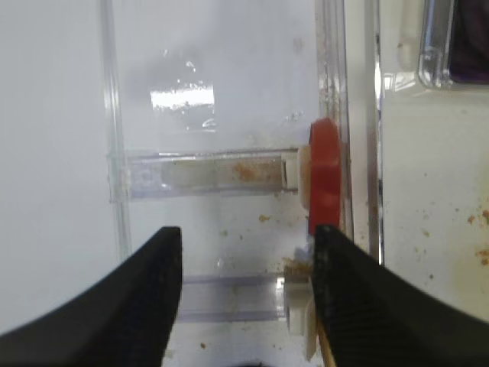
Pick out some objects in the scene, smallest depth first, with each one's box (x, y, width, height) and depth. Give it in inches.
red lid: [309, 119, 33, 116]; 8.9 in
clear plastic container: [418, 0, 71, 90]; 10.2 in
clear plastic container: [377, 0, 112, 320]; 11.0 in
clear plastic organizer tray: [101, 0, 250, 321]; 11.3 in

